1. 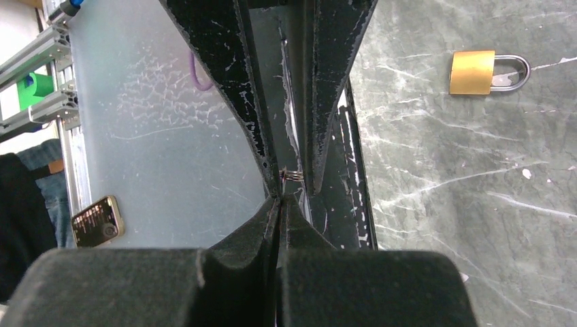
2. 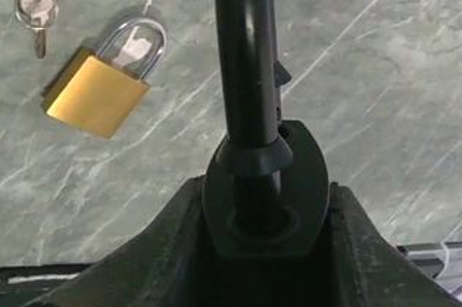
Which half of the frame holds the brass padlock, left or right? left
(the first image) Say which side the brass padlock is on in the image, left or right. right
